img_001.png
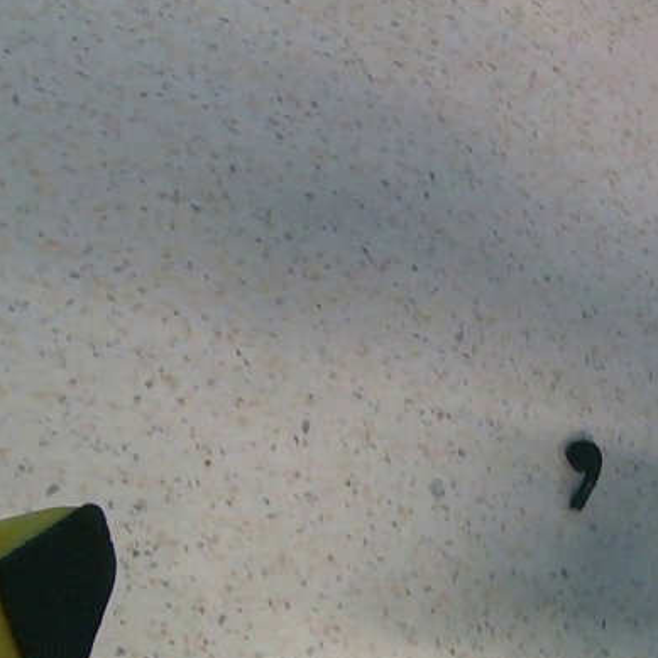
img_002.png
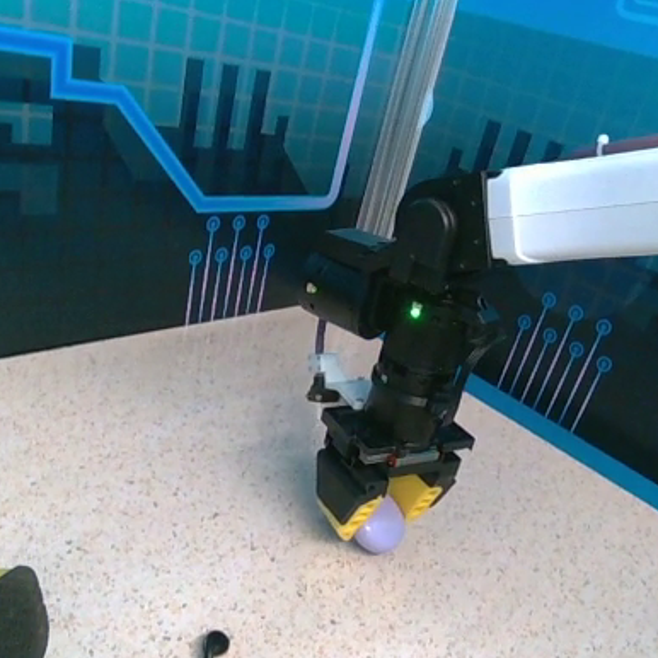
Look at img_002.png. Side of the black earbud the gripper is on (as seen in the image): right
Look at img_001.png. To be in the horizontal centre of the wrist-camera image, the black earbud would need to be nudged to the left.
